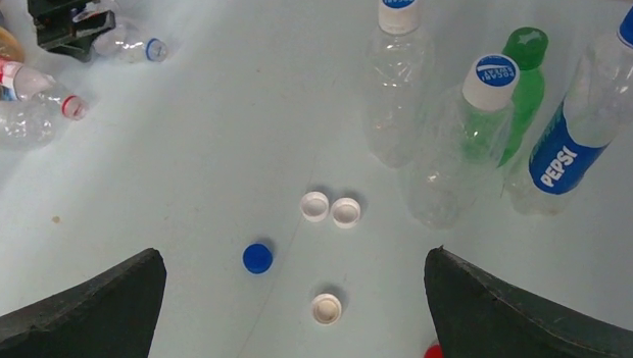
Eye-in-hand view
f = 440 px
> How far does the point at (619, 97) lie from the point of view of this shot in centimetres? A rough figure will do. Digits only.
30
> How far away does the point at (554, 321) sit from the point where this was shot in centimetres? A rough figure will do. Digits only.
8
> how far is it the point at (479, 197) to the point at (371, 139)
(in centimetres) A rough figure will do. Digits only.
13
> distance camera the point at (45, 278)
(in centimetres) A rough figure will do. Digits only.
47
